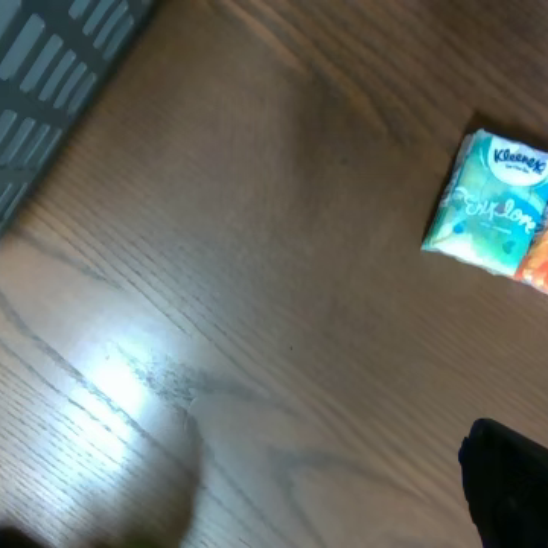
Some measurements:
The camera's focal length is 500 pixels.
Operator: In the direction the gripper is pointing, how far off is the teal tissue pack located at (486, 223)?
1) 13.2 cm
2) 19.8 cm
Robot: 2) 19.8 cm
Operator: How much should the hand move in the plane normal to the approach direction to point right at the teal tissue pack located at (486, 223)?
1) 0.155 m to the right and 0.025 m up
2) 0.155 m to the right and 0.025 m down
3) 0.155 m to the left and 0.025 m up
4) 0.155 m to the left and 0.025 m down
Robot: 2) 0.155 m to the right and 0.025 m down
